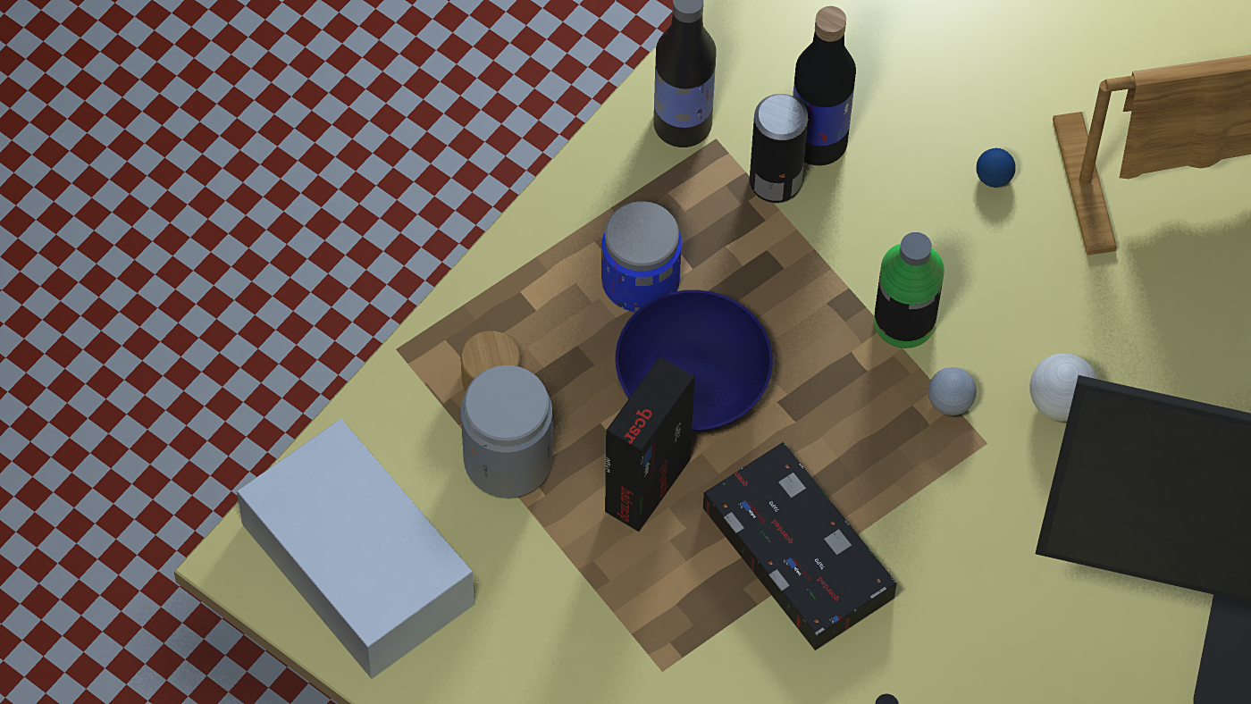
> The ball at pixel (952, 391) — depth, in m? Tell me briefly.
Looks like 3.92 metres.
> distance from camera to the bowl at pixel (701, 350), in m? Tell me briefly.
Maybe 3.99 metres.
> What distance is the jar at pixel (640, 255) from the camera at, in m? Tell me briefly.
3.93 metres, roughly.
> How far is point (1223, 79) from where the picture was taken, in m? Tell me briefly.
Roughly 3.92 metres from the viewpoint.
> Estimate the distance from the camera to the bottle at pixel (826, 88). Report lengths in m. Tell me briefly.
The camera is 3.96 metres from the bottle at pixel (826, 88).
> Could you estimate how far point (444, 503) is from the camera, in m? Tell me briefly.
3.91 metres.
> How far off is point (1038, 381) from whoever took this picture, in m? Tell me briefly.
I'd estimate 3.92 metres.
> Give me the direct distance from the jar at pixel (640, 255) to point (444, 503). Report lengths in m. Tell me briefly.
Around 0.31 metres, point to point.
